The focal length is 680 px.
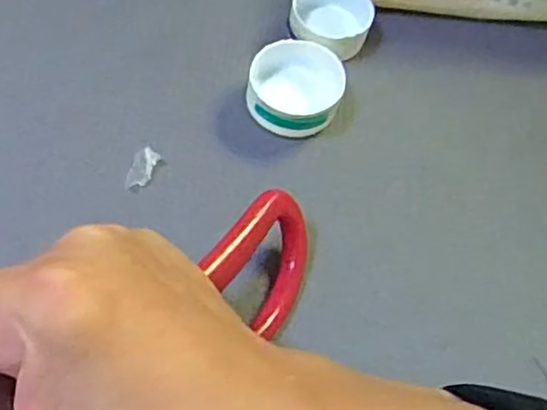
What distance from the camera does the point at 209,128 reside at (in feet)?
0.991

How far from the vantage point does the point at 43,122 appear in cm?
29.2

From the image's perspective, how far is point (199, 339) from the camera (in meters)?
0.173

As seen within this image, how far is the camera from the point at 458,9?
0.343 m

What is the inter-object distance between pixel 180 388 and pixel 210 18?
0.725 feet

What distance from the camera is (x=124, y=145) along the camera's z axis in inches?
11.51

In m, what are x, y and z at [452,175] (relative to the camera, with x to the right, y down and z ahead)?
(0.078, -0.014, 0.312)

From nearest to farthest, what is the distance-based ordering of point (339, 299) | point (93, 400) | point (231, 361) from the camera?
point (93, 400)
point (231, 361)
point (339, 299)

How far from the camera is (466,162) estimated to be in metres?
0.312

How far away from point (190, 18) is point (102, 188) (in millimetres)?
104

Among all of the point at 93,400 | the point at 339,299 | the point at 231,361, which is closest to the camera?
the point at 93,400

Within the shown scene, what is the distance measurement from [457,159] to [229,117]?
0.338ft

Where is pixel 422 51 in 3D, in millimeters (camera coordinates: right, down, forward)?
(73, -76, 339)

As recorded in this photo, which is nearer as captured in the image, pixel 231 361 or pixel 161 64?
pixel 231 361

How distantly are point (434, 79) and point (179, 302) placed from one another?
0.202m

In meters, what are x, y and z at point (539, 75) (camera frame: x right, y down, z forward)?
(0.130, -0.064, 0.346)

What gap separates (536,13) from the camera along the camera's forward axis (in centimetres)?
34.4

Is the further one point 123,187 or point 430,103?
point 430,103

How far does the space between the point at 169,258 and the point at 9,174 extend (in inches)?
4.67

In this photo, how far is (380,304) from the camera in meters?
0.280

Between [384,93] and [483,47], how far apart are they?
6.2 cm

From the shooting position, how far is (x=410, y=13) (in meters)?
0.345
